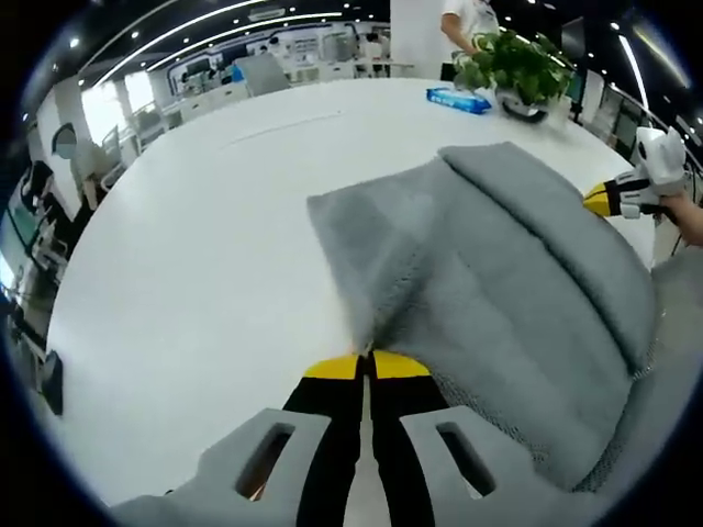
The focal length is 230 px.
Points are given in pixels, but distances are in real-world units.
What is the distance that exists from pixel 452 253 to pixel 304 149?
25.2 centimetres

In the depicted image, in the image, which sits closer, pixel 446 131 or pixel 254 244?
pixel 254 244

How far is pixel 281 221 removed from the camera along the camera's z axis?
0.660 ft

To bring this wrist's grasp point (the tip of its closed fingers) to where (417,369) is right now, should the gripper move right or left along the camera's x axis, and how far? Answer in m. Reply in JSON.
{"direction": "right", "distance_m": 0.026}

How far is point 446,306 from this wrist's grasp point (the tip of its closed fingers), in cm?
5.8

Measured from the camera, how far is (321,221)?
0.19 m

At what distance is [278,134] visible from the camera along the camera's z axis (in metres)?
0.36

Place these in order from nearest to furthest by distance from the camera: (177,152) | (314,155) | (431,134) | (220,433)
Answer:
1. (220,433)
2. (314,155)
3. (431,134)
4. (177,152)

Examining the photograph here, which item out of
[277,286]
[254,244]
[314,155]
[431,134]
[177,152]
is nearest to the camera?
[277,286]

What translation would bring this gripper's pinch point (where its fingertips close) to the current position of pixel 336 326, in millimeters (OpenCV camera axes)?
(-12, -8, 12)

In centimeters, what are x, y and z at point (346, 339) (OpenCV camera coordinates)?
(-0.8, 4.9, 13.1)

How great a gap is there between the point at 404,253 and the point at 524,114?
2.276 ft

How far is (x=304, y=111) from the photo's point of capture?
459 mm

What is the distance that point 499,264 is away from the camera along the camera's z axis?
15.0 centimetres

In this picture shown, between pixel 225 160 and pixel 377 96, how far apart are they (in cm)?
46.2

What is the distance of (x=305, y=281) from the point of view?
0.521 feet

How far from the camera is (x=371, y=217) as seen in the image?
0.19 metres

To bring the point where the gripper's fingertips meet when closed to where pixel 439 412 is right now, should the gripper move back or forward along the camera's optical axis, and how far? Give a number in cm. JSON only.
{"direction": "back", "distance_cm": 6.5}

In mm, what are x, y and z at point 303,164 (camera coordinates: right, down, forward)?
(-72, -116, 270)

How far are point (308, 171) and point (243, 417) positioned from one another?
0.821 ft

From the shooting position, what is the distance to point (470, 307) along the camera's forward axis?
0.13m

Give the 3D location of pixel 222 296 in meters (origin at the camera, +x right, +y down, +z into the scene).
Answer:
(-0.104, 0.030, 0.151)

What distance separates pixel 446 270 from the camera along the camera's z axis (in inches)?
5.87

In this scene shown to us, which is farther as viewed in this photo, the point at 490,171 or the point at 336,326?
the point at 490,171

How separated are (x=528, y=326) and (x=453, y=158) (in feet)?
0.65

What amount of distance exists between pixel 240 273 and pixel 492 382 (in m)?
0.19

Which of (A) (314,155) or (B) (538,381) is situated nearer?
(B) (538,381)
